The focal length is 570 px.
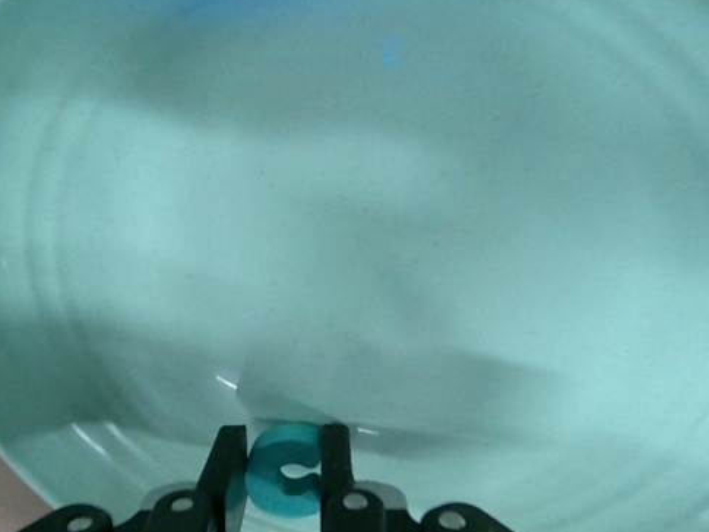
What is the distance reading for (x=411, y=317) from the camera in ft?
0.450

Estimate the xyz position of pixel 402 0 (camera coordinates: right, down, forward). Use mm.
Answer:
(9, -48, 100)

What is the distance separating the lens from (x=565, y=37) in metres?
0.101

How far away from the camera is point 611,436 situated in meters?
0.148

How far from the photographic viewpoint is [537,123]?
0.362 feet

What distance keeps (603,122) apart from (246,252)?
0.079m

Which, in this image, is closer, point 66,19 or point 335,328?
point 66,19

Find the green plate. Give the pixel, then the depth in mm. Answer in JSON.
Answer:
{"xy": [358, 179], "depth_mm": 120}

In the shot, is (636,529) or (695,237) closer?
(695,237)

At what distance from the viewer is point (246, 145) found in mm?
117

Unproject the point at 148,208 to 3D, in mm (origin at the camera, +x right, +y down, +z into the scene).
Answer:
(-47, -13, 126)

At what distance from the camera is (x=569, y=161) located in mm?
114

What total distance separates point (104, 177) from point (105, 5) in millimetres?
39

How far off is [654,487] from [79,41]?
165 mm

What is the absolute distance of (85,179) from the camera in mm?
121

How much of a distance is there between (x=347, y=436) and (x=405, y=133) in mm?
83

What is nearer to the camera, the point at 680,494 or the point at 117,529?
the point at 117,529

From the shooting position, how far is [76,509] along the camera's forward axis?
109 mm
